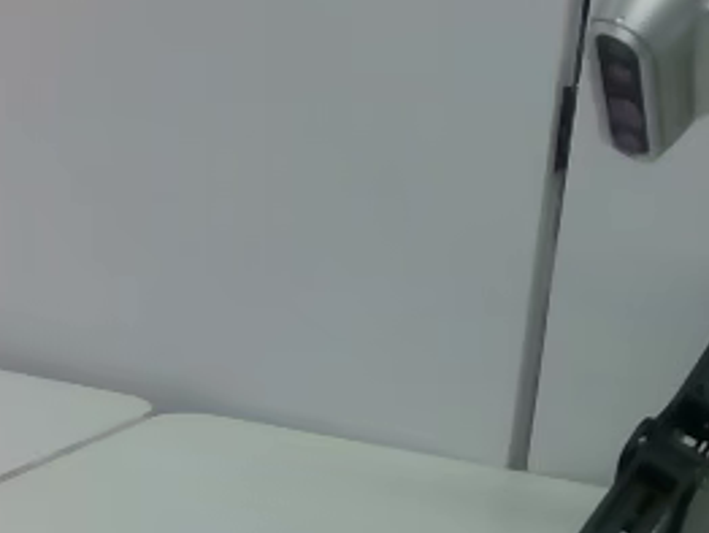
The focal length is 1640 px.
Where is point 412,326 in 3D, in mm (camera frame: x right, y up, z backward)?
(31, -31, -864)

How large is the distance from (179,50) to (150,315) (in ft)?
0.476

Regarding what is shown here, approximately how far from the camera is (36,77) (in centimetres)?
91.4

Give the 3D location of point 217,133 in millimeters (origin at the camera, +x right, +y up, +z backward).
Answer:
(-73, 70, -885)

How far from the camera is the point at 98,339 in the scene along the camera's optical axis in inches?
36.43

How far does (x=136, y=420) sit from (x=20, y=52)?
214 millimetres

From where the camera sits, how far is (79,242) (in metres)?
0.921

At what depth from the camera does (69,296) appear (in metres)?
0.927

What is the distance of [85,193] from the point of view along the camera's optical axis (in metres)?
0.915

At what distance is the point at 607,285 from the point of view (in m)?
0.829

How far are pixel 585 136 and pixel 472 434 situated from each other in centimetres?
16.4

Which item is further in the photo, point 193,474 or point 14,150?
point 14,150

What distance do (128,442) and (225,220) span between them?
138 mm

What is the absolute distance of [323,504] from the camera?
2.477 feet

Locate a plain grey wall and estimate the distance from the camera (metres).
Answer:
(166,79), 0.890 metres

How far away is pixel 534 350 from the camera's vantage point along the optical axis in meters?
0.844
